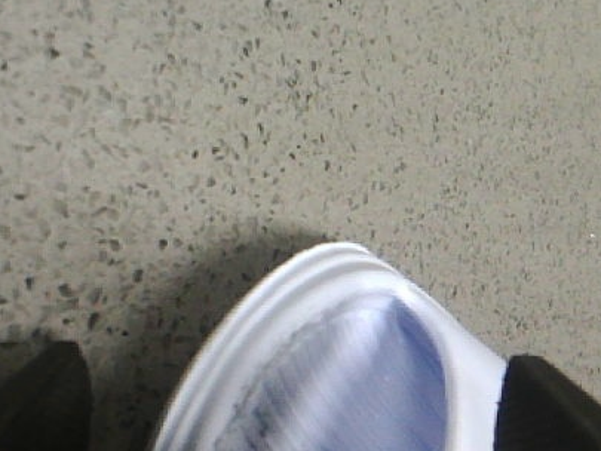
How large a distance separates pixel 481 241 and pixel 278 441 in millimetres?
124

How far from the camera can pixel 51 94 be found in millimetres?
127

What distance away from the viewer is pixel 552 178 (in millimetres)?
283

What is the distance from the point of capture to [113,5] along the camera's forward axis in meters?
0.137

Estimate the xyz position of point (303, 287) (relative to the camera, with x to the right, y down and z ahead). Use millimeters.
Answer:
(1, 12, 137)

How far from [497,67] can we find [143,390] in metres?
0.172

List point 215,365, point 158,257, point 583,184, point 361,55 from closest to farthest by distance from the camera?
point 215,365, point 158,257, point 361,55, point 583,184

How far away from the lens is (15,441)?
0.089 metres

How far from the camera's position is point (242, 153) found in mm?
161

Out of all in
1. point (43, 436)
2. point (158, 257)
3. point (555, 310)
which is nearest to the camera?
point (43, 436)

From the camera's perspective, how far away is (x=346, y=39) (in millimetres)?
190

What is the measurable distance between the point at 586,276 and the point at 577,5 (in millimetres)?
114

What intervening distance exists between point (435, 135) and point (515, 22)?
2.89 inches

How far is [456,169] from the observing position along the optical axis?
0.752ft

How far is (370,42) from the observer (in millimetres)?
198

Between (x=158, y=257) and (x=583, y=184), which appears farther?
(x=583, y=184)

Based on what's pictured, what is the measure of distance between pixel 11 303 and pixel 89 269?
1.5 cm

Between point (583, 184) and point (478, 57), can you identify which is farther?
point (583, 184)

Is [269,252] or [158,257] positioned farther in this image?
[269,252]

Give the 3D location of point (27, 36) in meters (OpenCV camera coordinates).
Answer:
(-0.047, -0.032, 0.124)

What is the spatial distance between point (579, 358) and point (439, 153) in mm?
123

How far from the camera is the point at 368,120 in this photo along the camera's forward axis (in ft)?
0.643

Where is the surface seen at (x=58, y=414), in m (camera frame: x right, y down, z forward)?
(-0.033, 0.026, 0.102)
